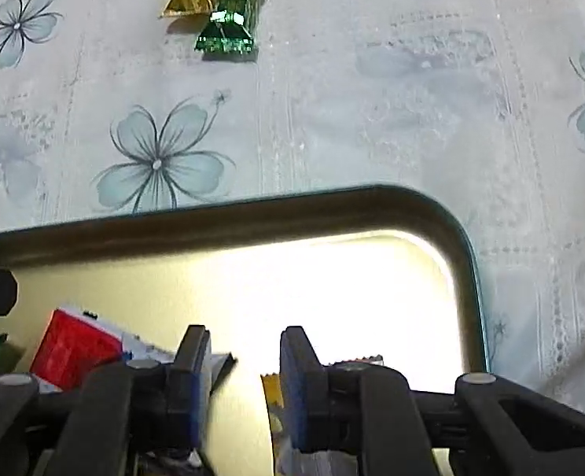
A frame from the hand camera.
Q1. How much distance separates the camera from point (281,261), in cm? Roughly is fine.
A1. 27cm

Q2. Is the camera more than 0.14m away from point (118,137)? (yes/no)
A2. yes

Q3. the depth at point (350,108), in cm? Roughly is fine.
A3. 29cm

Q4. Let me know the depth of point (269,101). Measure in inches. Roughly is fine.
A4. 12in

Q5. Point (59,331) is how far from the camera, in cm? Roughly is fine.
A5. 27cm

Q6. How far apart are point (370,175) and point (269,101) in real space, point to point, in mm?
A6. 69mm

